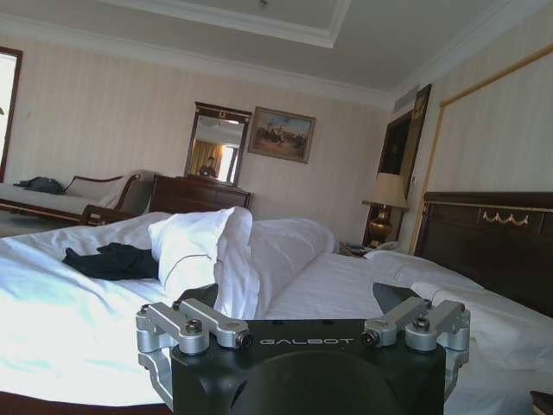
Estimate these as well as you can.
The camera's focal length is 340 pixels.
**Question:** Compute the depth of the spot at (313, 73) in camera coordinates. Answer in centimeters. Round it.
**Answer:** 423

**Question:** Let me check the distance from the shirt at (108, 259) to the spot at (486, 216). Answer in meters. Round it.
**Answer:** 1.96

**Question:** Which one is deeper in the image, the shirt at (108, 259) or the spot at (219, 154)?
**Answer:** spot at (219, 154)

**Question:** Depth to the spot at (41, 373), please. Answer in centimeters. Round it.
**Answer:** 79

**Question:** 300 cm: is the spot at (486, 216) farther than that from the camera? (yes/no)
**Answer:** No.

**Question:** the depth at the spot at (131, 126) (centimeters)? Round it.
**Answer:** 442

